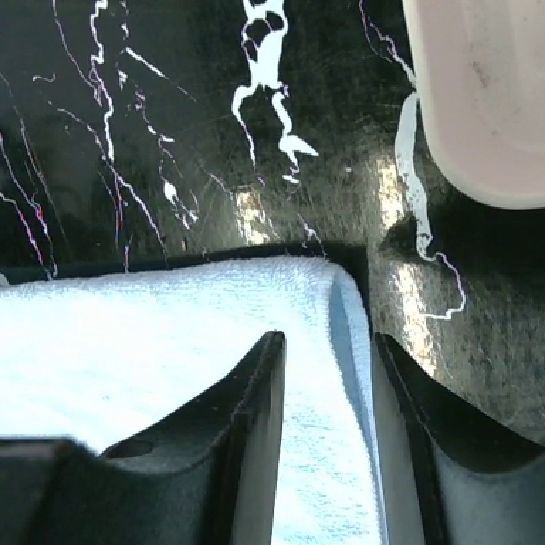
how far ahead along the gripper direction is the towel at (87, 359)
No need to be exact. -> around 2 inches
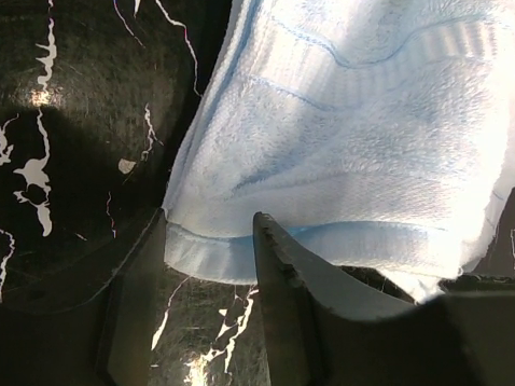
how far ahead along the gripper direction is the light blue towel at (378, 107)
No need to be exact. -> around 2 inches
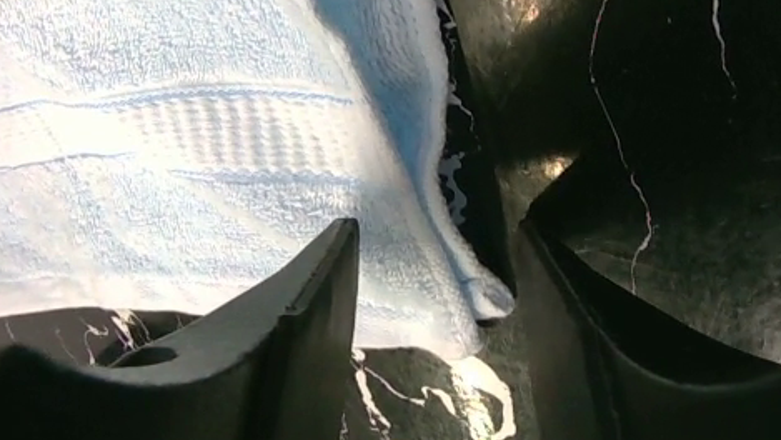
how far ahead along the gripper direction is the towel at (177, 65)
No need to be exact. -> around 2 inches
